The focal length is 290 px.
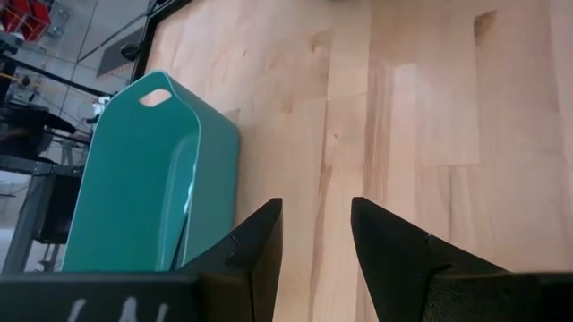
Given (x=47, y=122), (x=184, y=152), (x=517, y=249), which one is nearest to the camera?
(x=517, y=249)

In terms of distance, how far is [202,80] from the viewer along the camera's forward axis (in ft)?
1.63

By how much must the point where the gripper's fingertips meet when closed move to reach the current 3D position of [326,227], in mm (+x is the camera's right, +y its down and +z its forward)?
(27, 43, 175)

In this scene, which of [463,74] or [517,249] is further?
[463,74]

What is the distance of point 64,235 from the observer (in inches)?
90.57

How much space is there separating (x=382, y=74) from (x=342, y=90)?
4.5 cm

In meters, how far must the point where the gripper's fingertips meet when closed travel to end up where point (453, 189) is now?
0.17

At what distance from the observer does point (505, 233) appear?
0.656 ft

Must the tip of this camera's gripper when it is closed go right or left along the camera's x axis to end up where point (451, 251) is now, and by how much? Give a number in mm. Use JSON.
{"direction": "right", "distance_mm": 27}

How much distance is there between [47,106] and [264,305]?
375.4 centimetres

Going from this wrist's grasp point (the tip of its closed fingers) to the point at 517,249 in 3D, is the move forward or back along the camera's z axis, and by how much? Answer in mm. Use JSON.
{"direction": "forward", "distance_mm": 84}

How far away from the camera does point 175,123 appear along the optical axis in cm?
44.0

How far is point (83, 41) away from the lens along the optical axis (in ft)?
13.03

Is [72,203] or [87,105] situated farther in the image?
[87,105]

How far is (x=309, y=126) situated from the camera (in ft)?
1.08

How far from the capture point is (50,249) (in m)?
2.46

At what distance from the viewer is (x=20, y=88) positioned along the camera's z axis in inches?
107.84

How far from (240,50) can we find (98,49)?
14.296ft

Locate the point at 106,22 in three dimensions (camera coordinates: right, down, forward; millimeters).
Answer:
(-2413, -1872, 3794)

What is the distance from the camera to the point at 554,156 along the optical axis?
0.20m

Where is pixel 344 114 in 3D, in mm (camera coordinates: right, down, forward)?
(58, -52, 306)

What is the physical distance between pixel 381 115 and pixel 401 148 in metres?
0.04

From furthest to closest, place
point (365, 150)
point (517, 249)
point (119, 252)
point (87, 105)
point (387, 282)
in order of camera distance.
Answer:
point (87, 105), point (119, 252), point (365, 150), point (517, 249), point (387, 282)

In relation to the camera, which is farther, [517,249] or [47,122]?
[47,122]

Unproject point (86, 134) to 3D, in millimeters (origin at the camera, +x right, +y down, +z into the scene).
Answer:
(-2031, -298, 2887)

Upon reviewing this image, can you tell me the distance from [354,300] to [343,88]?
8.26 inches

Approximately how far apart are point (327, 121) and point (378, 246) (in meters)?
0.25
